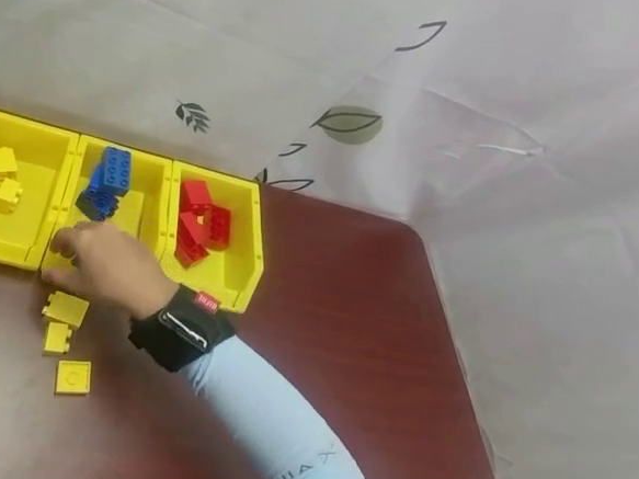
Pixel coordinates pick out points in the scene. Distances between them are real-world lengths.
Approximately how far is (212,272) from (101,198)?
180mm

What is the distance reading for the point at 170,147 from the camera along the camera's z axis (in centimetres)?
68.4

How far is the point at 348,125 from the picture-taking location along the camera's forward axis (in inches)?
27.46

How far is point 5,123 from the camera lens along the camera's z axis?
0.502 metres

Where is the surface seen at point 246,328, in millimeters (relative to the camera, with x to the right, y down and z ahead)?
(-92, 125, 663)

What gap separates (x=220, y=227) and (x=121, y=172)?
17.1cm

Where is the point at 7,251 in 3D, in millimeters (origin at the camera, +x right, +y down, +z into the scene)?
(-312, 19, 463)

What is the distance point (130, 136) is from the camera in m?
0.656

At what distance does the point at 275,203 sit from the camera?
2.672 ft

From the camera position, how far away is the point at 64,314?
493 mm

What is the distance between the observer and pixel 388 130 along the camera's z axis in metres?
0.720

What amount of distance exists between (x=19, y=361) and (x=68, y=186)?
20.2cm

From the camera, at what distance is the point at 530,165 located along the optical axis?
74.8 cm

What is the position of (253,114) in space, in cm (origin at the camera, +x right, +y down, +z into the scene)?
(-8.3, -18.0, 65.4)

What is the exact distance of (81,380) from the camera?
0.478 m
